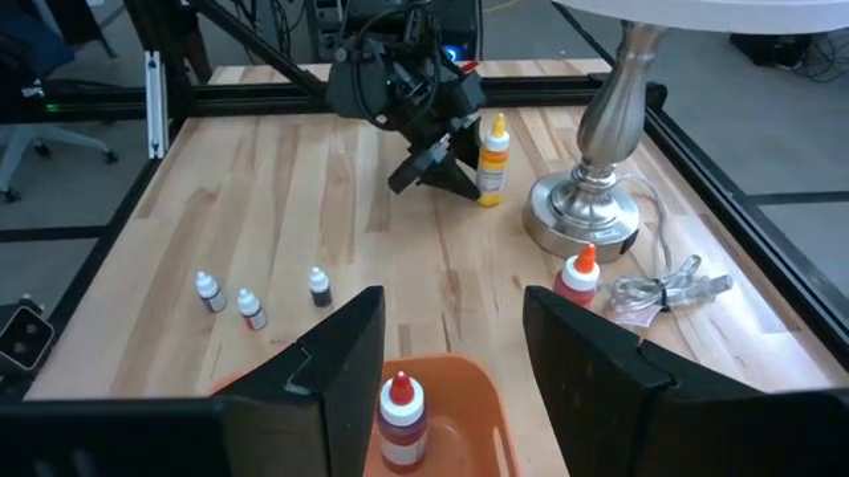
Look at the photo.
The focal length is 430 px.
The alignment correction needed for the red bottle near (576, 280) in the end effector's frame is 112 mm right and 98 mm down.
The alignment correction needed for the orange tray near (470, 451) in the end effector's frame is 26 mm right and 213 mm down.
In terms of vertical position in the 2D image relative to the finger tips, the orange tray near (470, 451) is further down.
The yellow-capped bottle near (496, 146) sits 399 mm from the gripper's fingertips.
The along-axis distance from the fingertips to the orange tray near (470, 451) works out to 154 mm.
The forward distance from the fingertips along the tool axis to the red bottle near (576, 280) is 214 mm.
